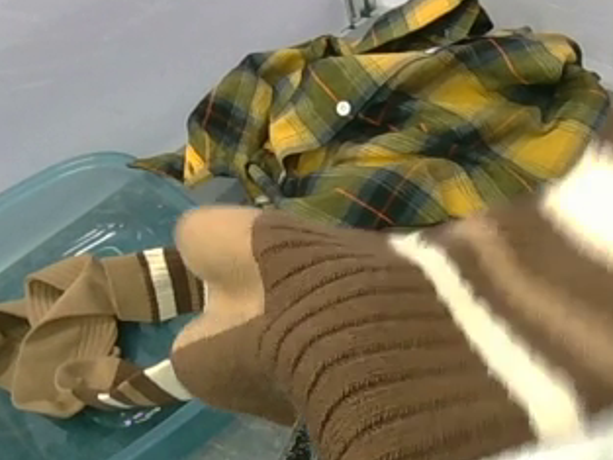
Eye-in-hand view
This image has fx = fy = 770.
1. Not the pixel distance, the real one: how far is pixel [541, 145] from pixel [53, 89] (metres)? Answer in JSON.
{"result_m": 0.511}
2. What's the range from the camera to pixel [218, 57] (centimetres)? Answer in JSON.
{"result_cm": 96.4}
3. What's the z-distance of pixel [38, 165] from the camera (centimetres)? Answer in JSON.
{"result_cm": 87.1}
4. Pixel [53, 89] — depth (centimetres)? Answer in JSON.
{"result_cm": 85.0}
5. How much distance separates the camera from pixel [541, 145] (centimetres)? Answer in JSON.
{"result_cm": 67.0}
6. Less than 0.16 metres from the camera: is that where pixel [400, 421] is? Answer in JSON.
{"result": true}
